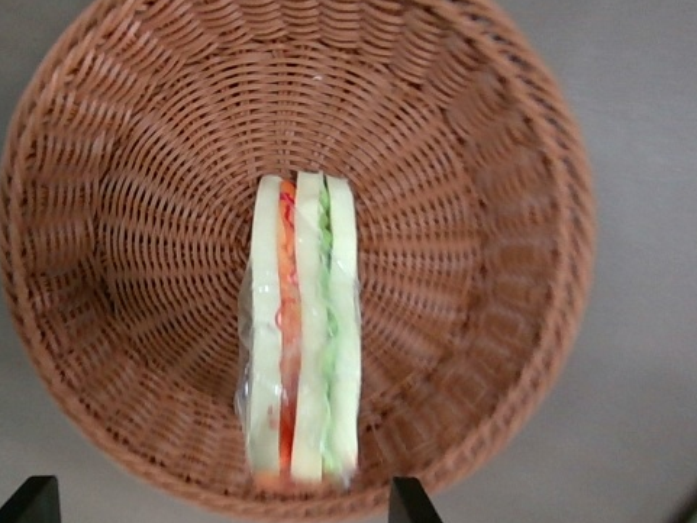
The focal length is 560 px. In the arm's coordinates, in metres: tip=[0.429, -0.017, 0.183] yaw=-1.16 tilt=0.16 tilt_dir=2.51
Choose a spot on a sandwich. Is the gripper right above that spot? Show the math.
Sandwich: at (302, 332)
Where the gripper would land: (264, 389)
Error right in the image ≈ 0.014 m
Error up in the image ≈ 0.020 m
Image right, in the arm's axes = (cos(yaw), sin(yaw)) = (cos(-1.16), sin(-1.16)) = (0.399, -0.917)
Image up, in the arm's axes = (-sin(yaw), cos(yaw)) = (0.917, 0.399)
Move = error right × image right + error up × image up = 0.014 × (0.399, -0.917) + 0.020 × (0.917, 0.399) = (0.024, -0.005) m
Target = tip + move = (0.429, -0.017) + (0.024, -0.005) = (0.453, -0.022) m
Length of the move = √(0.024² + (-0.005)²) = 0.025 m
Lined up (within 0.02 m)? 0.025 ≥ 0.02, so no
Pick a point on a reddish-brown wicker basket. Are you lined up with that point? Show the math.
Reddish-brown wicker basket: at (138, 226)
Where the gripper would land: (264, 389)
Error right in the image ≈ -0.085 m
Error up in the image ≈ 0.057 m
Image right, in the arm's axes = (cos(yaw), sin(yaw)) = (cos(-1.16), sin(-1.16)) = (0.399, -0.917)
Image up, in the arm's axes = (-sin(yaw), cos(yaw)) = (0.917, 0.399)
Move = error right × image right + error up × image up = -0.085 × (0.399, -0.917) + 0.057 × (0.917, 0.399) = (0.018, 0.101) m
Target = tip + move = (0.429, -0.017) + (0.018, 0.101) = (0.447, 0.084) m
Length of the move = √(0.018² + 0.101²) = 0.103 m
Lined up (within 0.02 m)? 0.103 ≥ 0.02, so no
